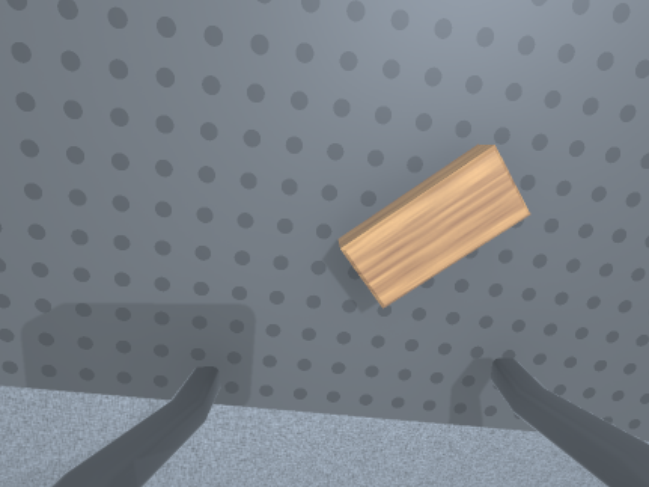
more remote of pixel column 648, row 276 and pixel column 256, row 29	Pixel column 648, row 276.
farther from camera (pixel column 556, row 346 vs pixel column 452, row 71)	Pixel column 556, row 346.
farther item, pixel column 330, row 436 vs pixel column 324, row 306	Pixel column 330, row 436.
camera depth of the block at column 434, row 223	11.7 centimetres.
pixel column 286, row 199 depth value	13.0 centimetres.
